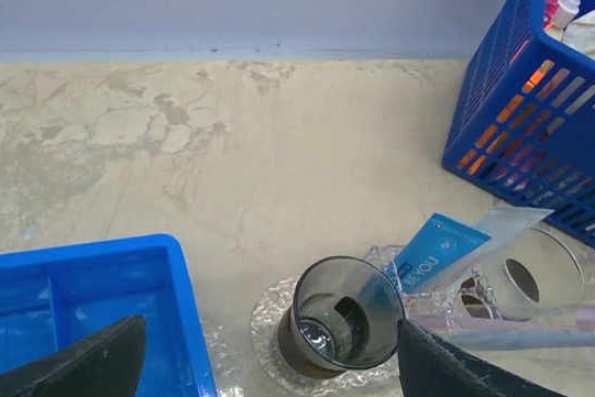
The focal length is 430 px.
In the pointing direction, the distance still to close between the jaws and the basket at column 543, row 133 is 0.316 meters.
Measured sideways from the fingers, the position of the basket at column 543, row 133 is 0.276 meters right.
